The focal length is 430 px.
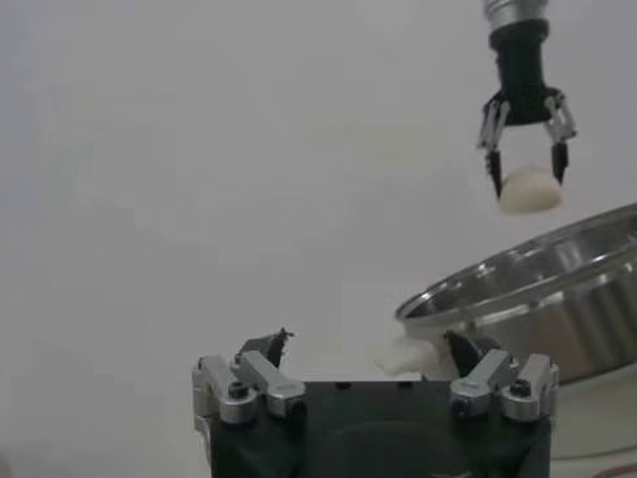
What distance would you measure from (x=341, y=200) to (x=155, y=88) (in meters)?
0.344

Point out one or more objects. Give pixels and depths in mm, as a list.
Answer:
- steamer wall (603, 292): 274 mm

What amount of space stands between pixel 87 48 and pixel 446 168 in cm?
60.2

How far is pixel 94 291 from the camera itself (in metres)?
0.678

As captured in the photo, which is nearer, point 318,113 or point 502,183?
point 502,183

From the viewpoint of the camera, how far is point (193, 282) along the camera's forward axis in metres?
0.686

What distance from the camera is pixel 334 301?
693mm

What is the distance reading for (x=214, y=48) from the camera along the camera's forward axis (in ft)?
2.285

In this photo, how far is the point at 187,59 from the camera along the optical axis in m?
0.693

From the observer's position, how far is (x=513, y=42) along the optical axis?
452 mm

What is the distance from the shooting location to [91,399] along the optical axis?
0.673 meters

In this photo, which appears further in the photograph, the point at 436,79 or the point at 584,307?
the point at 436,79

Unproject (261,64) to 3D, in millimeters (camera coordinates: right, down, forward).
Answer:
(-92, -284, 701)

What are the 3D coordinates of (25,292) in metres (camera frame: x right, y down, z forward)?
(-0.445, 0.082, 0.672)

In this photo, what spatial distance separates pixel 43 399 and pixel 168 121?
1.530 ft

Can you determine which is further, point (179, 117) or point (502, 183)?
point (179, 117)

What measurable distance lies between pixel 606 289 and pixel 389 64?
1.815 ft

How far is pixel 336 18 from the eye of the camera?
0.711m
